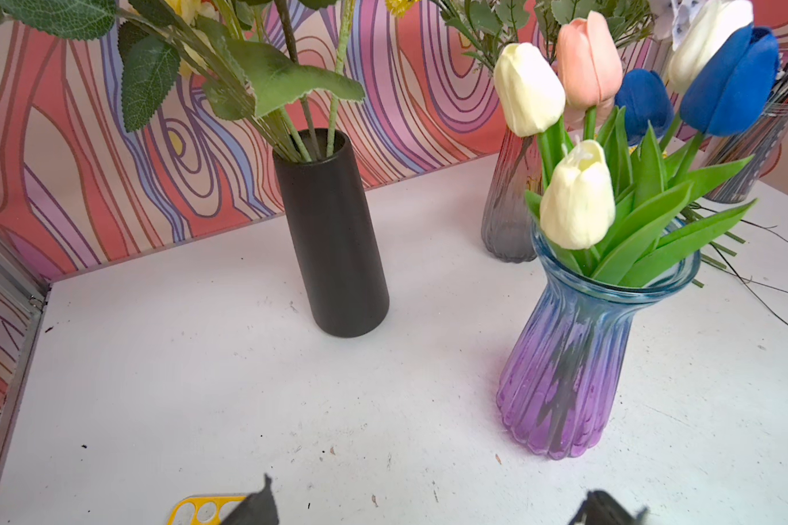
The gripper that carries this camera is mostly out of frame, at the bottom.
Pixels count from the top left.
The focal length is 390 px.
### sideways offset the pink tulip at pixel (589, 60) vs gripper
Roughly is fine.
Right: 9 cm

### Which direction and how far sideways to align the fingertips with the purple vase at pixel (558, 386)? Roughly is fine.
Right: 11 cm

### remaining end effector advance to the purple vase at pixel (558, 386)? Roughly is fine.
18 cm

### Tool tip moves 8 cm along its heading. Still short of the pink tulip at pixel (589, 60) afterwards? Reply YES or NO.
YES

